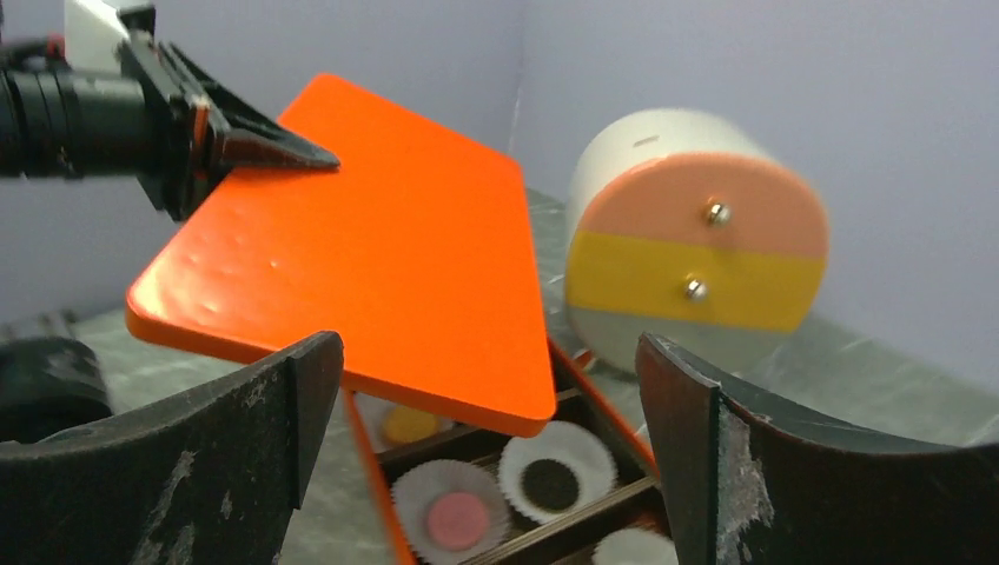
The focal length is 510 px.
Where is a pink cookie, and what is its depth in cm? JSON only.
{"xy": [460, 514], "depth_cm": 39.0}
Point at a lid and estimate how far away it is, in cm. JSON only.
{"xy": [376, 252], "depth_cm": 29.8}
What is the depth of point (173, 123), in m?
0.266
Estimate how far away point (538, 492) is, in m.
0.412
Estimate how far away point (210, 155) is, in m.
0.281
